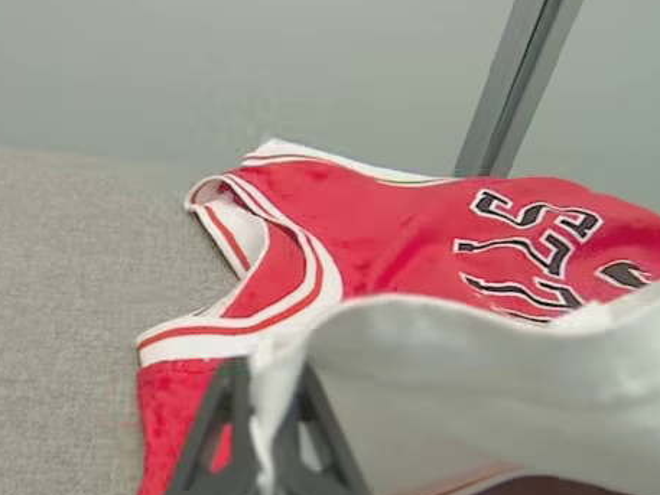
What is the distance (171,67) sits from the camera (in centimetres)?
67.7

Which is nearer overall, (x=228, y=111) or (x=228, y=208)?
(x=228, y=208)

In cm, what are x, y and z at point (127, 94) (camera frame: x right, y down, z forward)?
(-19.3, -14.5, 68.3)

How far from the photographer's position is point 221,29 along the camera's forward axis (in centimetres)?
66.6

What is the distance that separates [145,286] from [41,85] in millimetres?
452

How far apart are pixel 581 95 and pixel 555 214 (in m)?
0.463

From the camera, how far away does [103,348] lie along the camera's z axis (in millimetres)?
252

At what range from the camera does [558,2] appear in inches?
28.13

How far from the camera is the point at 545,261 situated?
1.070 feet

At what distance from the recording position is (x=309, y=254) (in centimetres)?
30.6

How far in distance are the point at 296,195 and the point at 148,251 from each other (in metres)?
0.079

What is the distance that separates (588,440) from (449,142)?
65.8 cm

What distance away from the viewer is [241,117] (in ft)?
2.341

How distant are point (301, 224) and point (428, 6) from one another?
42.7 cm

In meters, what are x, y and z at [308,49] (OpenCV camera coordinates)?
(-0.021, -0.184, 0.689)

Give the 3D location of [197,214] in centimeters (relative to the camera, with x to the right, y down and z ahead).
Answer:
(-6.6, -1.6, 35.4)

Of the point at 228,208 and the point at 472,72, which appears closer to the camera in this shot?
the point at 228,208

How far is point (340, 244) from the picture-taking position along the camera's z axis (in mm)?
322

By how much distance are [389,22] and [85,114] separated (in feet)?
0.985

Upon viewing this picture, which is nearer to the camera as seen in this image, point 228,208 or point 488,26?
point 228,208

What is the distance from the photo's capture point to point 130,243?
321 millimetres
